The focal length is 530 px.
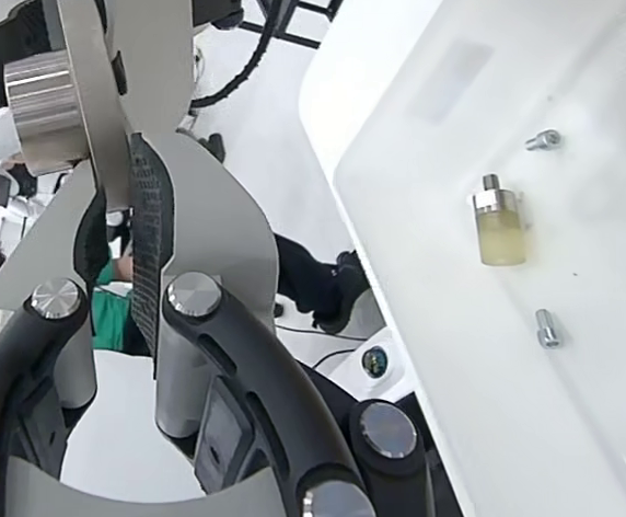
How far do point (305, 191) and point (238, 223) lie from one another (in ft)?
6.626

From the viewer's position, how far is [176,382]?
0.304 ft

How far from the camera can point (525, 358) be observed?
0.378 metres

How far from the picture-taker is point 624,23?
0.328 metres

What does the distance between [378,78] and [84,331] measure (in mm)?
498

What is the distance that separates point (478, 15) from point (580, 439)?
9.57 inches

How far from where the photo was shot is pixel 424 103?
0.366m

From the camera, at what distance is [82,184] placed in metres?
0.110

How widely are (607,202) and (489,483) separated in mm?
189

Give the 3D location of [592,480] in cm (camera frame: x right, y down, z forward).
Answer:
(14.2, 11.4, 33.5)

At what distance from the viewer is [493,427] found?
0.396m

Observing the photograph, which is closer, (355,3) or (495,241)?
(495,241)

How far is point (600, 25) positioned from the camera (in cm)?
34.0

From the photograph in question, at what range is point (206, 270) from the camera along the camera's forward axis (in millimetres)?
97

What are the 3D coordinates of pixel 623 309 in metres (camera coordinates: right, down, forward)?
(0.159, 0.025, 0.327)

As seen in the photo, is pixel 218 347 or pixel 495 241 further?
pixel 495 241

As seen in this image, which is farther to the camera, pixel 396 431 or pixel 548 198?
pixel 548 198

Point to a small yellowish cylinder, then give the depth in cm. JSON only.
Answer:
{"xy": [498, 231], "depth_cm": 36.9}
